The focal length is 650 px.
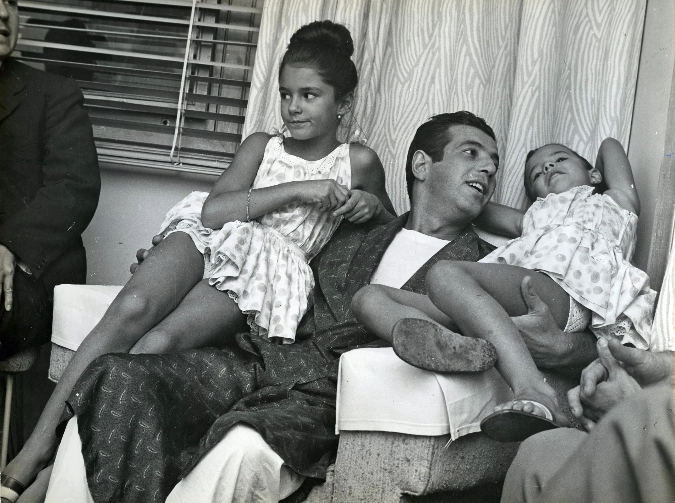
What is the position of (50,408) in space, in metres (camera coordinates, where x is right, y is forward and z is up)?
(-0.61, 1.38, -0.33)

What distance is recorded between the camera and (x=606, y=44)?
2006mm

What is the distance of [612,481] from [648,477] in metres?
0.05

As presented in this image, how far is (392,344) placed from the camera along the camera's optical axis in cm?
112

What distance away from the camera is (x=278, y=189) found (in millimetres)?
1764

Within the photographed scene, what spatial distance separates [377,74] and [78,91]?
0.95 meters

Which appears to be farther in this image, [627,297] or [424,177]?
[424,177]

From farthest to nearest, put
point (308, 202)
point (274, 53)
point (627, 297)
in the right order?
point (274, 53)
point (308, 202)
point (627, 297)

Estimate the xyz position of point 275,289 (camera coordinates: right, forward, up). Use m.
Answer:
(-0.16, 1.71, -0.10)

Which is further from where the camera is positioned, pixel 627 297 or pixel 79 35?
pixel 79 35

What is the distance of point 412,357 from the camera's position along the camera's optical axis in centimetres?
111

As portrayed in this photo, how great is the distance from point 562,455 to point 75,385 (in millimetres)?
908

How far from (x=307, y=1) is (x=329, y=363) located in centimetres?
123

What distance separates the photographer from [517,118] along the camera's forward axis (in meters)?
2.05

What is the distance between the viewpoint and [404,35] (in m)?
2.18

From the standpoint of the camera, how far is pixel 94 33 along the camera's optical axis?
7.65 ft

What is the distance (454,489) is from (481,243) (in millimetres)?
770

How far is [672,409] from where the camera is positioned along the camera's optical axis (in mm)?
632

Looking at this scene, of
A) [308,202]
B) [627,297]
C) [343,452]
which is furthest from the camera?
[308,202]

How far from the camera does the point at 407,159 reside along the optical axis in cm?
203

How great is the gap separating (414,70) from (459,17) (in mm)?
217

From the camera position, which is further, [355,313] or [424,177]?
[424,177]

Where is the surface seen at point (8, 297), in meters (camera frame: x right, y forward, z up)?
(-0.86, 1.71, -0.12)
